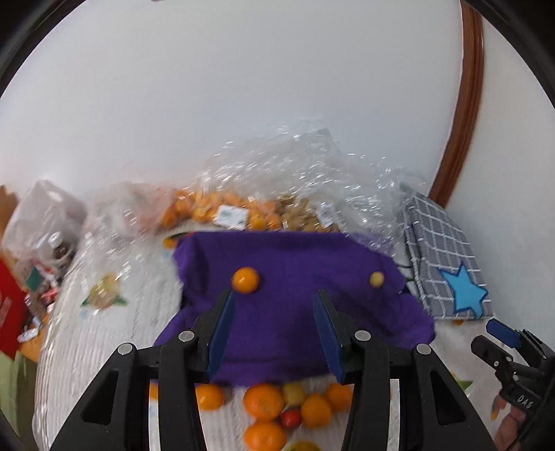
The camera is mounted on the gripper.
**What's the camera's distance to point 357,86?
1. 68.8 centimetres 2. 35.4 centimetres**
2

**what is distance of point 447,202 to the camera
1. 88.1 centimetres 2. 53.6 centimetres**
2

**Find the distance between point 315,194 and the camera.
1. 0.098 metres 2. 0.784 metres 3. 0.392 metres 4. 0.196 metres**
3

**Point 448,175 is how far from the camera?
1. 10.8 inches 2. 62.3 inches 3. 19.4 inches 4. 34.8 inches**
3

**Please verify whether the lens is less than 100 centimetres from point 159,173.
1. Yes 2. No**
1

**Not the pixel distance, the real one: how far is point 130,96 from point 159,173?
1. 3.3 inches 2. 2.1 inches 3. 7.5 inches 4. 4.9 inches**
3

